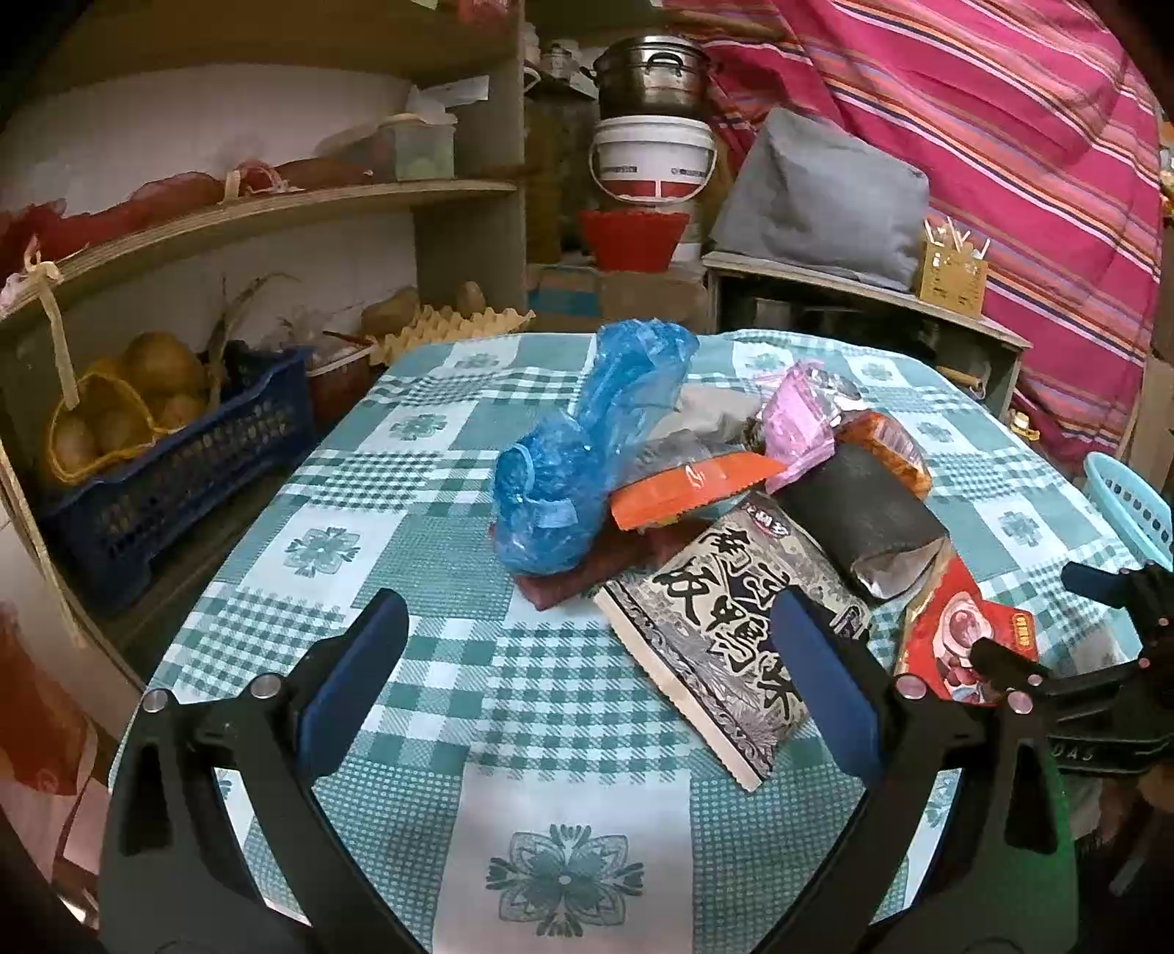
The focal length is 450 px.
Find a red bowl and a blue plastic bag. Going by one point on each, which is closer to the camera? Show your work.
Red bowl: pixel (629, 240), depth ≈ 80.2 cm
Blue plastic bag: pixel (556, 478), depth ≈ 16.5 cm
Comparison: 16.5 < 80.2
Closer: blue plastic bag
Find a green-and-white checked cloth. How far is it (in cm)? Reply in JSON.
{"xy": [519, 793], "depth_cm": 12.5}
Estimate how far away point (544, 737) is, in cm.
14.6
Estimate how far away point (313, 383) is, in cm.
47.8
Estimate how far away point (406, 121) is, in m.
0.47
